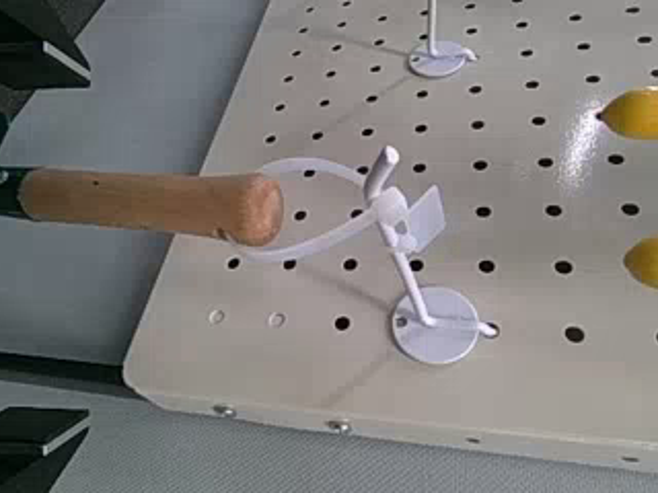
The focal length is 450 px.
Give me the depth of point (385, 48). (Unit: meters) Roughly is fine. 0.29 meters
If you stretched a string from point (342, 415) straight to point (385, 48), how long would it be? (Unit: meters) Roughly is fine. 0.23 meters
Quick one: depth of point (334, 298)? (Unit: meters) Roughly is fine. 0.19 meters
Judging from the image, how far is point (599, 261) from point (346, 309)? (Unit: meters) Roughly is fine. 0.10 meters
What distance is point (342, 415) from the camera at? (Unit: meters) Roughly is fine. 0.17 meters
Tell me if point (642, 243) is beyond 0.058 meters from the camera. yes
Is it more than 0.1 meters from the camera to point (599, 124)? yes
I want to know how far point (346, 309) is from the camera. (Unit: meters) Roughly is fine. 0.19 meters
